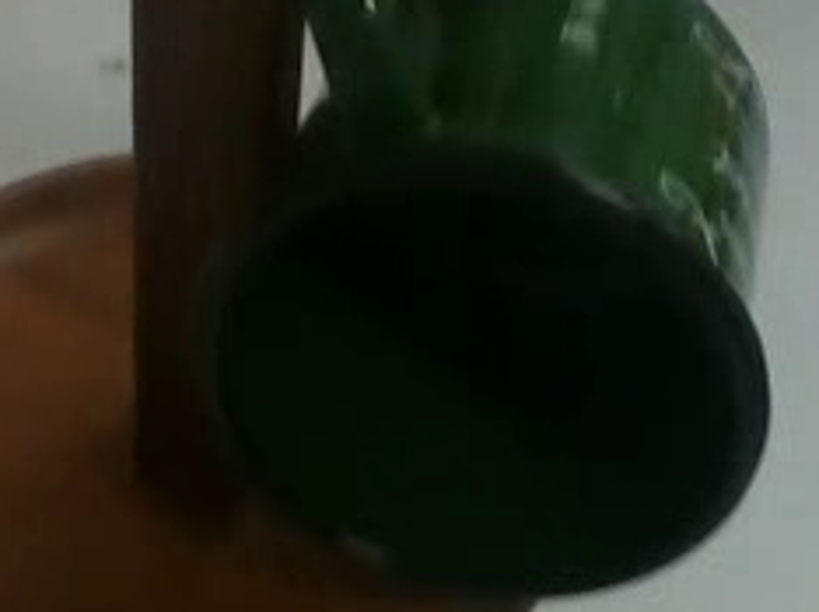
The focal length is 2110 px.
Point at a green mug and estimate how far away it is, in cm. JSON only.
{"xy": [488, 358], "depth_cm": 36.7}
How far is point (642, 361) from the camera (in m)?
0.34
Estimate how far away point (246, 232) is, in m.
0.32
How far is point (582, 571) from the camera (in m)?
0.35
